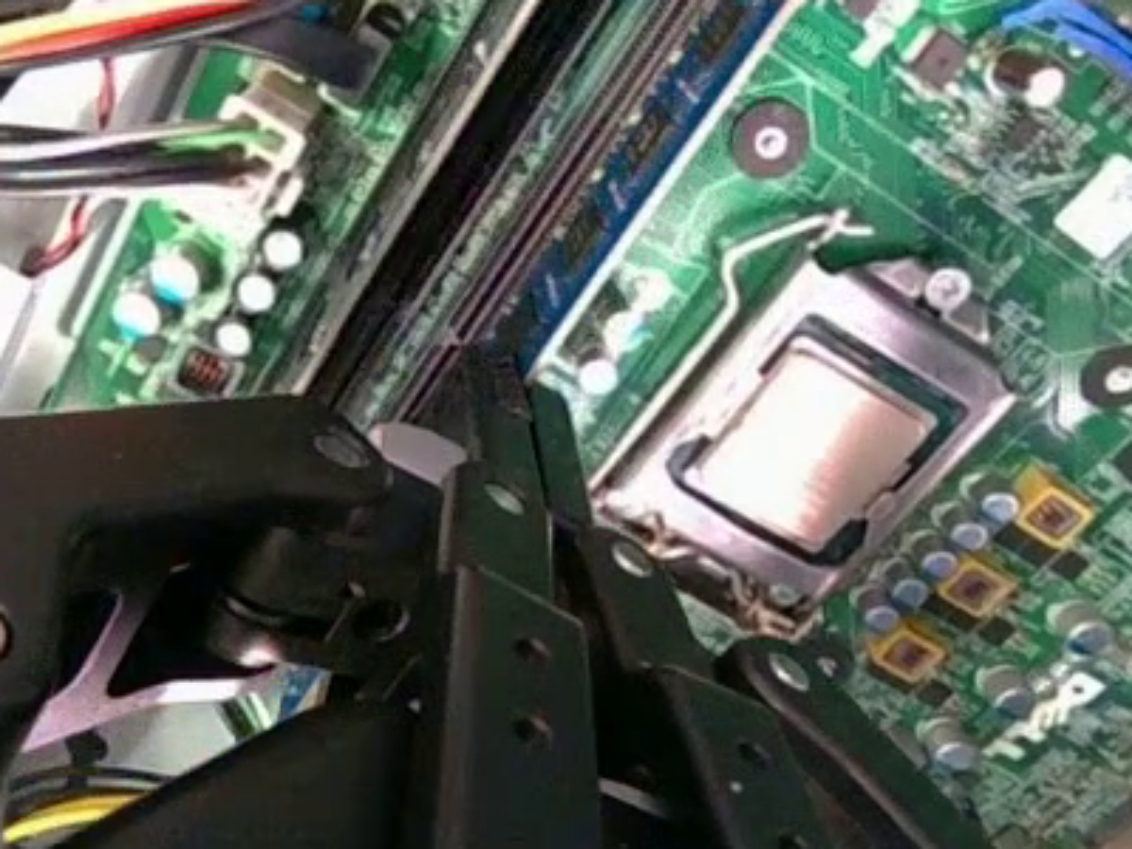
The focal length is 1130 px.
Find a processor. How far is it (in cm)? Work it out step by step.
Location: (827, 434)
Endpoints: (755, 534), (855, 369)
Size in pixels = sqrt((855 - 755)^2 + (534 - 369)^2) = 193 px
True size: about 3.4 cm
Distance from the camera = focal length * true size / size in pixels = 1130 * 3.4 / 193 = 19.9 cm
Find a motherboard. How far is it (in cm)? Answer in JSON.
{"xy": [1040, 111], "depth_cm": 16.7}
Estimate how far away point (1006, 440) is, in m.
0.194
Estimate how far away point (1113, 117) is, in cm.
16.7
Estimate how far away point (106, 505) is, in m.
0.093
